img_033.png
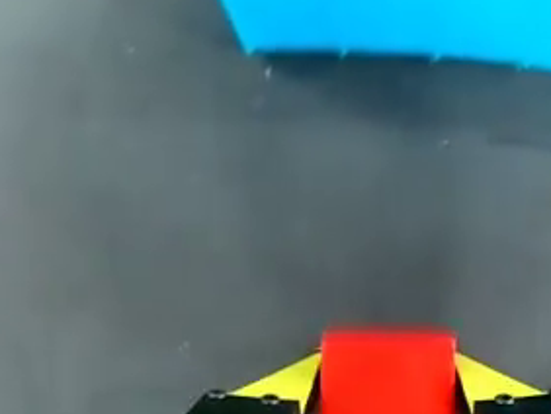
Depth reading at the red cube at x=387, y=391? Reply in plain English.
Looks like 9.2 cm.
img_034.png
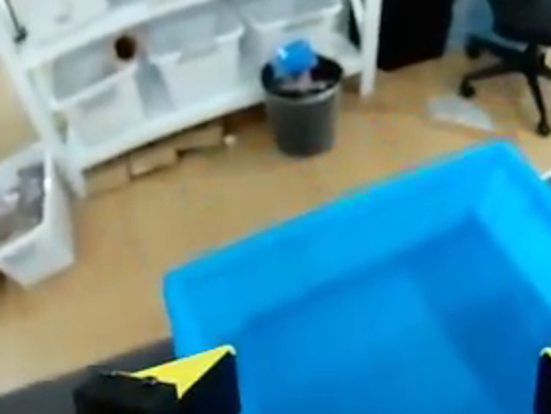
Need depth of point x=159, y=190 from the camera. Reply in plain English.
Around 135.2 cm.
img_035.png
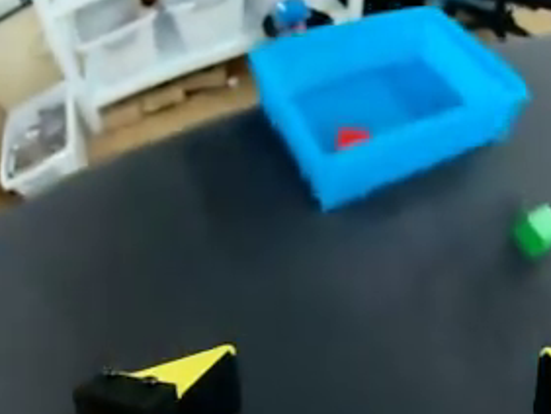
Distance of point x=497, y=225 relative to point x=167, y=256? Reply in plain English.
approx 29.5 cm
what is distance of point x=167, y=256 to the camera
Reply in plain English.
Somewhere near 35.0 cm.
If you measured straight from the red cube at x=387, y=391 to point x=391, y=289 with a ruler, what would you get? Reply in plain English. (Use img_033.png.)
Around 3.8 cm, point to point.
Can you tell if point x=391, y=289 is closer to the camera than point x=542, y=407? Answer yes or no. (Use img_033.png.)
No
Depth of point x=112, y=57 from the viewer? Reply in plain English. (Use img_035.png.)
Around 133.1 cm.
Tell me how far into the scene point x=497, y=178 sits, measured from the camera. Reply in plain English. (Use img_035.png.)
I'd say 36.0 cm.
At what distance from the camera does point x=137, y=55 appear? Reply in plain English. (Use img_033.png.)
It's about 17.0 cm away.
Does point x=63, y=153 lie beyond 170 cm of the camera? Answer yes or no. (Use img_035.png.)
No
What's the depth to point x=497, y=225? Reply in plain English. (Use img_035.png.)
It's about 33.1 cm away.
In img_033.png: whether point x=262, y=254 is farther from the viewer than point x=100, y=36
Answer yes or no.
No
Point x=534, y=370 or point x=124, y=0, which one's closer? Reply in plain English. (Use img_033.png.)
Point x=534, y=370, by the look of it.
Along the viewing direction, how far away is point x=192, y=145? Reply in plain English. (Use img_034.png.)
138.9 cm, roughly.
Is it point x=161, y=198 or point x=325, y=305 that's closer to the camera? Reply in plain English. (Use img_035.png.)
Should be point x=325, y=305.
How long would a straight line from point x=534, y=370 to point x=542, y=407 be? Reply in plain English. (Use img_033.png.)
The distance is about 5.0 cm.
